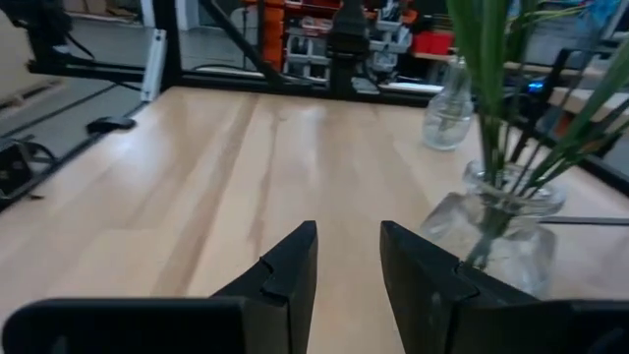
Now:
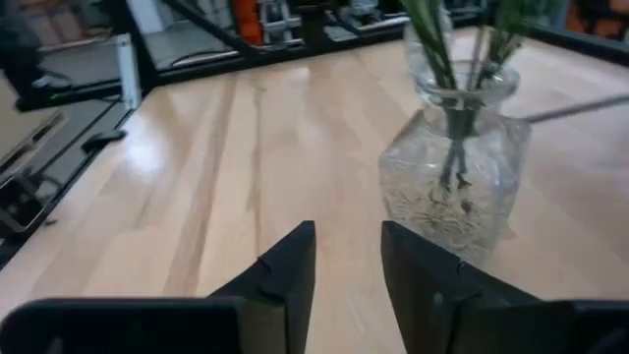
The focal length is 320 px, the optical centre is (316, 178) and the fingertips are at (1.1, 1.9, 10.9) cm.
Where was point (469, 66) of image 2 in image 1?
[519, 171]
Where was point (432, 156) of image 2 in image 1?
[462, 245]
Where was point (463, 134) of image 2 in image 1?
[497, 232]
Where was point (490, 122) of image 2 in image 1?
[527, 230]
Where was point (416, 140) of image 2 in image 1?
[448, 223]
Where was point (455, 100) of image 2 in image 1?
[498, 199]
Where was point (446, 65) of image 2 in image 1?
[500, 164]
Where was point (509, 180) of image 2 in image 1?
[536, 288]
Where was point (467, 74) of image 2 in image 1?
[515, 178]
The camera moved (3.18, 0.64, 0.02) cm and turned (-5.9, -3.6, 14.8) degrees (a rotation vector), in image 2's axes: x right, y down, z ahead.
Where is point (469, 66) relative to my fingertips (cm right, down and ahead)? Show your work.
In image 1: (519, 171)
Lens distortion: small
Corrected for the turn = (519, 171) rotated by (5.9, 3.6, -14.8) degrees = (538, 79)
Shift in x = 538 - 469 = 69 px
Pixels from centre = 538 - 316 = 222 px
Depth = (focal length * move right - pixels from centre * move ahead) / shift = (320 * 3.18 - 222 * 0.02) / 69 = (1017.6 - 4.44) / 69 = 1013.16 / 69 = 14.7 cm
Right of the camera = (x - centre x) * depth / focal length = (469 - 316) * 14.7 / 320 = 7.0 cm
Down from the camera = (y - centre y) * depth / focal length = (66 - 178) * 14.7 / 320 = -5.1 cm
From the fingertips = (right, down, depth) - fingertips = (7.0, -5.1, 14.7) - (1.1, 1.9, 10.9) = (5.9, -7.0, 3.8) cm
Between the fingers? no
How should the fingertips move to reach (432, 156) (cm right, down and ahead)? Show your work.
In image 1: (462, 245)
Lens distortion: small
Corrected for the turn = (462, 245) rotated by (5.9, 3.6, -14.8) degrees = (494, 170)
Shift in x = 494 - 432 = 62 px
Pixels from centre = 494 - 316 = 178 px
Depth = (focal length * move right - pixels from centre * move ahead) / shift = (320 * 3.18 - 178 * 0.02) / 62 = (1017.6 - 3.56) / 62 = 1014.04 / 62 = 16.4 cm
Right of the camera = (x - centre x) * depth / focal length = (432 - 316) * 16.4 / 320 = 5.9 cm
Down from the camera = (y - centre y) * depth / focal length = (156 - 178) * 16.4 / 320 = -1.1 cm
From the fingertips = (right, down, depth) - fingertips = (5.9, -1.1, 16.4) - (1.1, 1.9, 10.9) = (4.8, -3.0, 5.5) cm
Between the fingers? no
